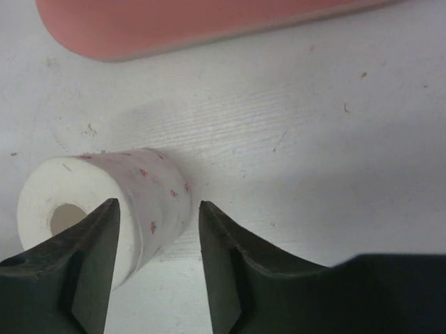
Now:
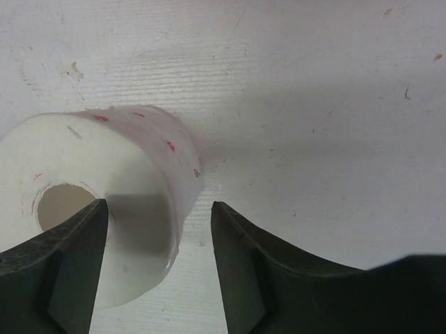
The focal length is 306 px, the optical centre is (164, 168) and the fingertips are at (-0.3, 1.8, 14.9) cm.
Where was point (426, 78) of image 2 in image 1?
[359, 94]
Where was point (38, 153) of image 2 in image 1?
[47, 184]
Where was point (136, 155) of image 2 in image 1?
[105, 177]
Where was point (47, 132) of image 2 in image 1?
[52, 170]
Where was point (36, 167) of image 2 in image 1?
[46, 194]
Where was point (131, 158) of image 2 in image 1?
[103, 180]
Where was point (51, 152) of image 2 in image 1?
[55, 183]
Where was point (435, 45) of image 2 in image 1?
[358, 66]
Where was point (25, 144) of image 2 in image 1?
[40, 180]
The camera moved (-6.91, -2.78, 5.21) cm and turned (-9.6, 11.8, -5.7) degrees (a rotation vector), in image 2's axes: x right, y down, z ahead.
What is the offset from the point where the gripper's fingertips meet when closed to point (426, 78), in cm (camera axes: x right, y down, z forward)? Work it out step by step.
Match in image 1: (359, 94)
Lens distortion: small
Without the rotation = (359, 94) rotated by (9.6, -11.8, 5.7) degrees = (295, 64)
Disparity in x = 295 - 426 = -131 px
Pixels from centre = 295 - 164 = 131 px
Depth = (focal length × move right - pixels from centre × move ahead) / disparity = (306 × (-6.91) - 131 × 5.21) / (-131) = (-2114.46 - 682.51) / (-131) = -2796.97 / (-131) = 21.4 cm
Right of the camera ≈ 18.7 cm
Down from the camera ≈ -6.3 cm
Offset = (right, down, depth) - fingertips = (18.7, -6.3, 21.4) - (-0.3, 1.8, 14.9) = (19.0, -8.1, 6.5) cm
Would closing now pinch that exact spot? no
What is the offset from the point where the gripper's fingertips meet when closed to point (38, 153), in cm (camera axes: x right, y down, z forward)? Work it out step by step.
Match in image 1: (47, 184)
Lens distortion: small
Without the rotation = (47, 184) rotated by (9.6, -11.8, 5.7) degrees = (-33, 115)
Disparity in x = -33 - 38 = -71 px
Pixels from centre = -33 - 164 = -197 px
Depth = (focal length × move right - pixels from centre × move ahead) / disparity = (306 × (-6.91) - (-197) × 5.21) / (-71) = (-2114.46 - (-1026.37)) / (-71) = -1088.09 / (-71) = 15.3 cm
Right of the camera = (x - centre x) × depth / focal length = (38 - 164) × 15.3 / 306 = -6.3 cm
Down from the camera = (y - centre y) × depth / focal length = (153 - 168) × 15.3 / 306 = -0.8 cm
Offset = (right, down, depth) - fingertips = (-6.3, -0.8, 15.3) - (-0.3, 1.8, 14.9) = (-6.0, -2.6, 0.4) cm
Would closing now pinch that exact spot? no
